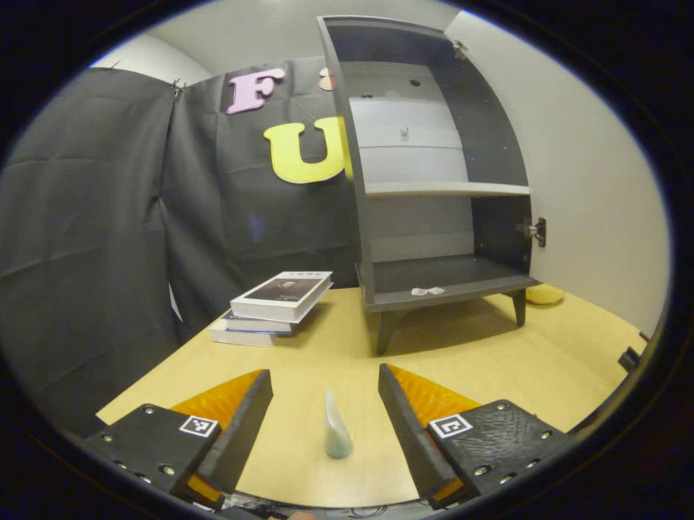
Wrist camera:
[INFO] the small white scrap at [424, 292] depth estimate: 39.9 centimeters.
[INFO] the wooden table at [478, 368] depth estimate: 32.4 centimeters.
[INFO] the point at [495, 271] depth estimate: 45.0 centimeters.
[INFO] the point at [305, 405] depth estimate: 28.6 centimeters.
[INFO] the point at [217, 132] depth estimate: 73.9 centimeters.
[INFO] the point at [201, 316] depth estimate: 82.3 centimeters.
